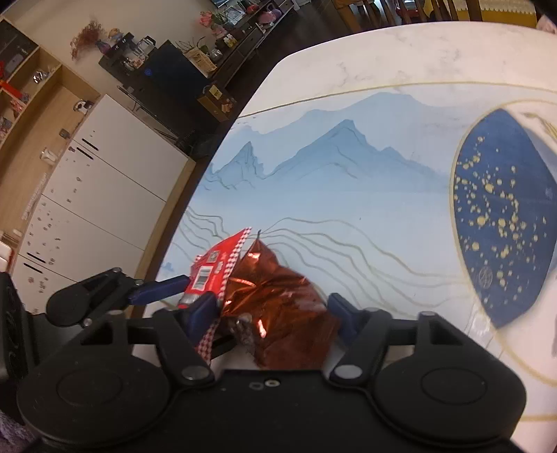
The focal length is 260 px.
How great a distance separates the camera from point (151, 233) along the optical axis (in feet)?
5.873

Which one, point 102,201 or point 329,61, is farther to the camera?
point 102,201

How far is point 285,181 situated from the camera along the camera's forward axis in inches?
10.07

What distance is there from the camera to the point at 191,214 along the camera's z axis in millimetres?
329

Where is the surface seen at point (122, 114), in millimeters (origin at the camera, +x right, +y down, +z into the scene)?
(-1075, -875, 1463)

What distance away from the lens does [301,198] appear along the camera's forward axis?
0.771ft

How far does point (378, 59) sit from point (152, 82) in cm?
194.8

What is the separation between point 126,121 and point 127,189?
49.8cm

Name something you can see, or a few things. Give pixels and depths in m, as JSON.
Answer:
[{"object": "brown foil bag", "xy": [279, 303], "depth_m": 0.132}, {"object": "red bag", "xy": [216, 268], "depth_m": 0.164}]

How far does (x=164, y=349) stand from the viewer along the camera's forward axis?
2.57 inches

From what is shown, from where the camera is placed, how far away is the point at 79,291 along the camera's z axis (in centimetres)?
17.2

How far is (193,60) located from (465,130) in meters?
2.424

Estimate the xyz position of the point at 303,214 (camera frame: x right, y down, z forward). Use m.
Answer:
(0.026, -0.021, 0.226)

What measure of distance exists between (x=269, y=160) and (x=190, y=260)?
0.476ft

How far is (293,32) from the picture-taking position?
2.392 m

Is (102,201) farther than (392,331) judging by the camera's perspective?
Yes

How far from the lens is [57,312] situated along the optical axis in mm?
151

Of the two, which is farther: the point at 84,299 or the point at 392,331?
the point at 84,299
